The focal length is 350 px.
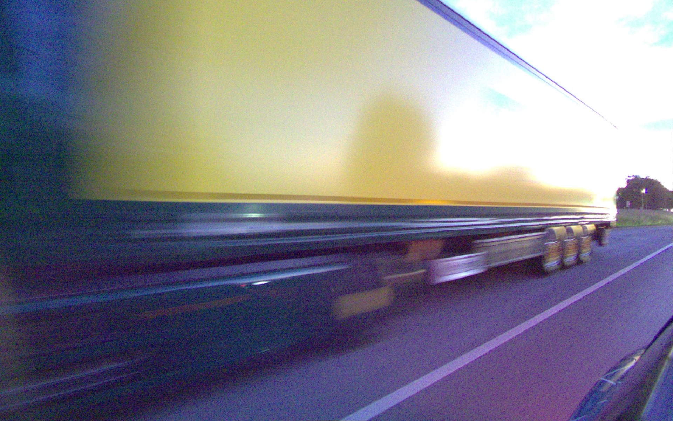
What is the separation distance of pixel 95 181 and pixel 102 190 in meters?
0.06

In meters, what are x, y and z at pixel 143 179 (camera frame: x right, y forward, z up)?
(-1.20, 2.22, 0.17)

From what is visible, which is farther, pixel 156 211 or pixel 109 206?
pixel 156 211

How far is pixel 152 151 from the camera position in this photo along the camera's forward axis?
227 centimetres

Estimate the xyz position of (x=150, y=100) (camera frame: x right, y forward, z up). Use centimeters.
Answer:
(-118, 226, 66)

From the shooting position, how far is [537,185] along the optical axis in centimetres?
655

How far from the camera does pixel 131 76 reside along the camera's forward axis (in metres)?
2.21

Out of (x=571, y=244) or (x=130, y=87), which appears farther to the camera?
(x=571, y=244)

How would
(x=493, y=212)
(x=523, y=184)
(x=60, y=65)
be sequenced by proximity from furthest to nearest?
1. (x=523, y=184)
2. (x=493, y=212)
3. (x=60, y=65)

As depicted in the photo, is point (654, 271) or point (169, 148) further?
point (654, 271)

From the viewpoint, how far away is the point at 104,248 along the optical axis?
238 centimetres

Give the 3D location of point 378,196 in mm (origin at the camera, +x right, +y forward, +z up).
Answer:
(467, 3529, 100)

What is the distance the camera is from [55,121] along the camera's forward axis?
6.48 ft

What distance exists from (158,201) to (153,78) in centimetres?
76

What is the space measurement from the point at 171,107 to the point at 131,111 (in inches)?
9.4

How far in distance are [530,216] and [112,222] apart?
662 cm

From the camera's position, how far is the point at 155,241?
2276 mm

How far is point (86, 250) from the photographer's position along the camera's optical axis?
6.79 feet

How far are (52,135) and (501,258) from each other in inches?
239

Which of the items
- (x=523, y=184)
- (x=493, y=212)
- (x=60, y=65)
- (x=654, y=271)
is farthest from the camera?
(x=654, y=271)

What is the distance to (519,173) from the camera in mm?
6031

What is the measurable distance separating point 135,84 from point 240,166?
829mm

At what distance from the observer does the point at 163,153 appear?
2340mm
